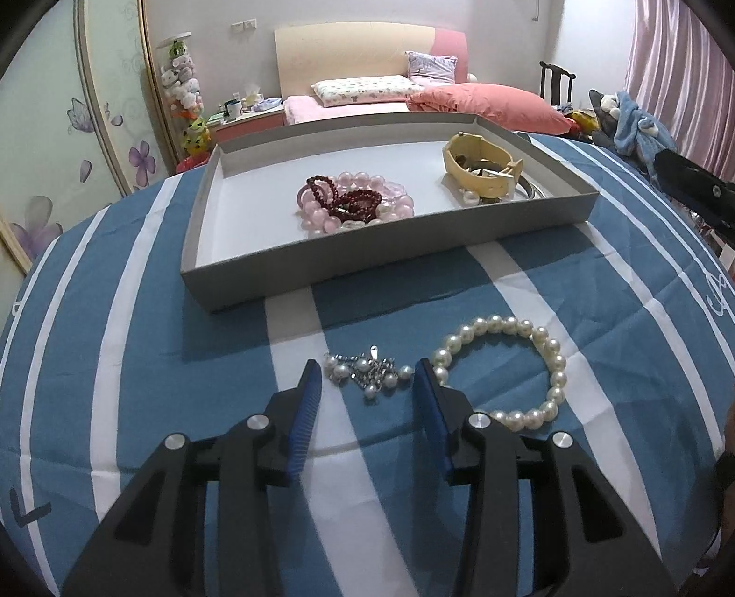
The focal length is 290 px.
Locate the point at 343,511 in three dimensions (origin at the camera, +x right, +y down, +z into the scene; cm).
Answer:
(-0.9, 8.3, 8.9)

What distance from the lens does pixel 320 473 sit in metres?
0.099

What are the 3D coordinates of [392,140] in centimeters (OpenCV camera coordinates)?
(2.8, -17.9, 29.0)

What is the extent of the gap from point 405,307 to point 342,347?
0.039 metres

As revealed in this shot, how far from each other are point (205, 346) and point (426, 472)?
0.411 feet

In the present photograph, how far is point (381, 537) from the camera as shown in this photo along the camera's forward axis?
8.2 cm

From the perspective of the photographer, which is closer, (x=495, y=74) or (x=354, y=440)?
(x=354, y=440)

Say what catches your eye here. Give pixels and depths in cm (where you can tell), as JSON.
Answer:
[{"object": "dark red bead strand", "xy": [355, 199]}, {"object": "cream watch", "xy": [482, 166]}, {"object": "blue cloth", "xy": [136, 320], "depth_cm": 14.5}, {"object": "shallow grey tray", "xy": [220, 293], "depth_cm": 14.0}, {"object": "white pearl bracelet", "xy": [505, 366]}]

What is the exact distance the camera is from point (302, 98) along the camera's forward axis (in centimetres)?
152.4

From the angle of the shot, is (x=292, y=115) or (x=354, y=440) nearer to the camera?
(x=354, y=440)

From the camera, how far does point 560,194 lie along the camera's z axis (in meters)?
0.228

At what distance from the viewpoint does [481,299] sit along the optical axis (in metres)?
0.153

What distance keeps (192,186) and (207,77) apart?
192.3 centimetres

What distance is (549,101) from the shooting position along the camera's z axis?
167.1 centimetres

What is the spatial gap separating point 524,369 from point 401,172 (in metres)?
0.199

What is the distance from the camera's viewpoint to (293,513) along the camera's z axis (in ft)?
0.287

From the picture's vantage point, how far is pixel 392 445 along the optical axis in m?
0.107

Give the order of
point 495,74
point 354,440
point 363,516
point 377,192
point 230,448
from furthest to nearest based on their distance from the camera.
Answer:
point 495,74, point 377,192, point 354,440, point 363,516, point 230,448
